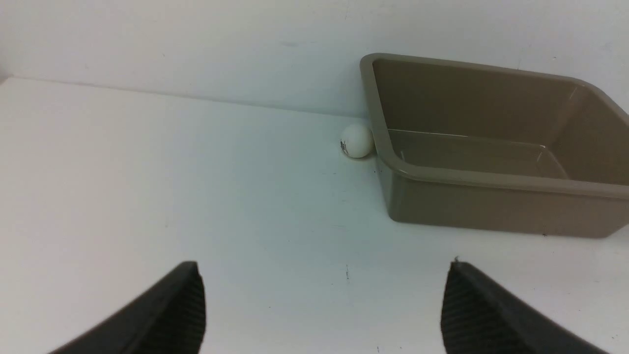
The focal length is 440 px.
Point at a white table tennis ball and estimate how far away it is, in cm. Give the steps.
Position in the image: (357, 138)
Endpoints: (357, 124), (357, 158)
Span in the image = 158 - 124 = 34 px
Real span ≈ 3.9 cm
Depth = focal length · real span / span in the image = 440 · 3.9 / 34 = 50.5 cm
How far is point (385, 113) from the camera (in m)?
0.57
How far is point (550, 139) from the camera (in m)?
0.60
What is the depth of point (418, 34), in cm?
52.8
